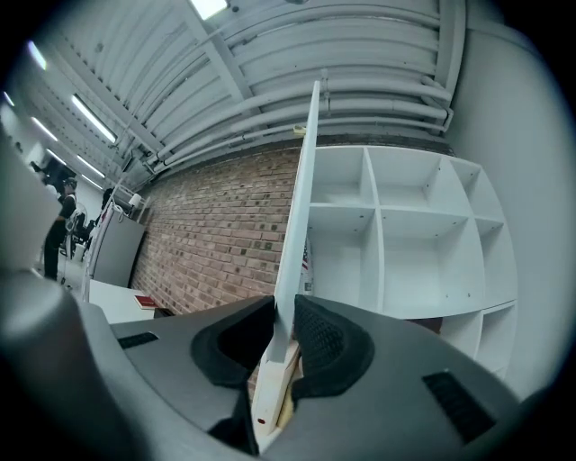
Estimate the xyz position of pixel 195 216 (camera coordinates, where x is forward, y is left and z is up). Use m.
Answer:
(1.122, 0.839, 0.108)

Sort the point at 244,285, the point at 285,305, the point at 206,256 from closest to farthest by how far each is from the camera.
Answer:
the point at 285,305 → the point at 244,285 → the point at 206,256

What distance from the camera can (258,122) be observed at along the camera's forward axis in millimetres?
1023

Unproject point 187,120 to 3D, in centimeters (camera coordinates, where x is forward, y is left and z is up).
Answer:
(132.7, 136.1, 148.8)

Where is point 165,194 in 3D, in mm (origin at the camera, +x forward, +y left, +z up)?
(1624, 1835, 517)

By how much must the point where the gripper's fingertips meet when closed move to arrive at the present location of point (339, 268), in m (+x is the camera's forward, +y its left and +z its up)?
(0.462, -0.243, -0.127)

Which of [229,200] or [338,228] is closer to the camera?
[338,228]

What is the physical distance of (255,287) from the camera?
0.710 meters

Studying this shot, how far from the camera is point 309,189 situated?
13.0 cm

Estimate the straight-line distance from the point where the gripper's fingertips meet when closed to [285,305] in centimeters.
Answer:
1.5

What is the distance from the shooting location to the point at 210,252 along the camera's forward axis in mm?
902

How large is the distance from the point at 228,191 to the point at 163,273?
99.0cm

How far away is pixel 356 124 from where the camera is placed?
955mm

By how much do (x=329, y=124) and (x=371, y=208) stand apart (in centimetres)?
107.5

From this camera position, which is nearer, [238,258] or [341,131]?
[238,258]

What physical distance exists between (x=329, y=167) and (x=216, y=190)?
1030 millimetres

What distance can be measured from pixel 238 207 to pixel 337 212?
77.8 cm

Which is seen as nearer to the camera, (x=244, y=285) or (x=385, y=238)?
(x=385, y=238)

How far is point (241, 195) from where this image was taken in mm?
1034

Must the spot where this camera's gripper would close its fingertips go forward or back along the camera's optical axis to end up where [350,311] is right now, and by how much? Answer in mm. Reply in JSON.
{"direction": "back", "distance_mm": 32}

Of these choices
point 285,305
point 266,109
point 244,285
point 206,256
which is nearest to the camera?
point 285,305

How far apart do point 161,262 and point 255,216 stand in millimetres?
1113

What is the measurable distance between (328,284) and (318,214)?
0.309 meters

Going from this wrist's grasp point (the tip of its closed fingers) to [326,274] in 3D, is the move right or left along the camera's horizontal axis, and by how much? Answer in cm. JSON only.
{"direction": "right", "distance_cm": 18.4}

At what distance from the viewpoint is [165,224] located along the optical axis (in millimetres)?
1276

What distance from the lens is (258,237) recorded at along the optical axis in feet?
2.736

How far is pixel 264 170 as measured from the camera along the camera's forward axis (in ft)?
3.553
